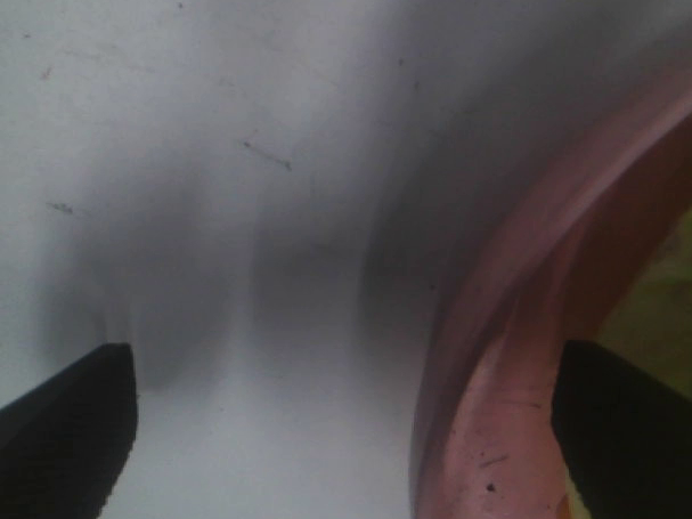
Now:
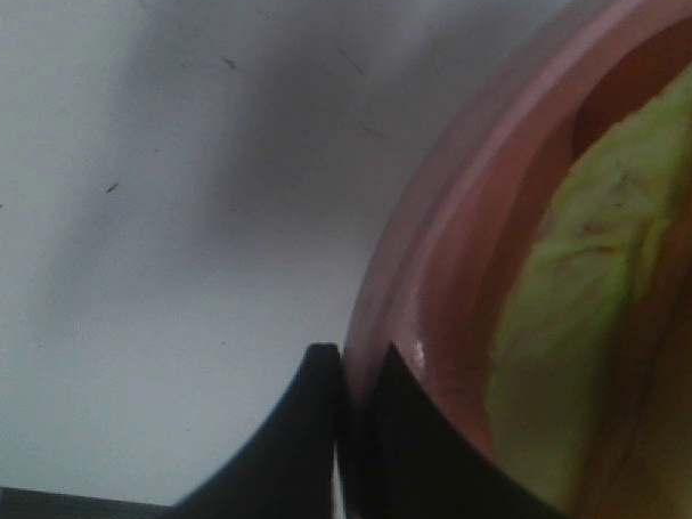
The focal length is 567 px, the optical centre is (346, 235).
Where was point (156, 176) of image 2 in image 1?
[1, 385]
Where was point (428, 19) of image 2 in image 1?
[374, 60]
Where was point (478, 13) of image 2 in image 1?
[476, 18]
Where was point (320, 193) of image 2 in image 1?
[258, 356]
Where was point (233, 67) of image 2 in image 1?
[52, 224]
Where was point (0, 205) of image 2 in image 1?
out of view
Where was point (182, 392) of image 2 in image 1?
out of view
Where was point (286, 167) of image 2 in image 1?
[190, 334]
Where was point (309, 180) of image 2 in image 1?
[234, 344]
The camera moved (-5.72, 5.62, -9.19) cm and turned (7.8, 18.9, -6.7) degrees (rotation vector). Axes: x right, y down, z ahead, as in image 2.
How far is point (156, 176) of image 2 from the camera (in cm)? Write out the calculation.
Match in image 1: (1, 385)
Lens distortion: small
With the camera's turn undone = (1, 385) rotated by (-7.8, -18.9, 6.7) degrees = (-398, 469)
Parallax in x = -398 - 156 = -554 px
Pixels from centre = -398 - 346 = -744 px
Depth = (focal length * move right - pixels from centre * move ahead) / parallax = (567 * (-5.72) - (-744) * (-9.19)) / (-554) = (-3243.24 - 6837.36) / (-554) = -10080.6 / (-554) = 18.2 cm
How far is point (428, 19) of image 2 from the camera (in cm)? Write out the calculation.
Match in image 1: (374, 60)
Lens distortion: small
With the camera's turn undone = (374, 60) rotated by (-7.8, -18.9, 6.7) degrees = (201, 131)
Parallax in x = 201 - 428 = -227 px
Pixels from centre = 201 - 346 = -145 px
Depth = (focal length * move right - pixels from centre * move ahead) / parallax = (567 * (-5.72) - (-145) * (-9.19)) / (-227) = (-3243.24 - 1332.55) / (-227) = -4575.79 / (-227) = 20.2 cm
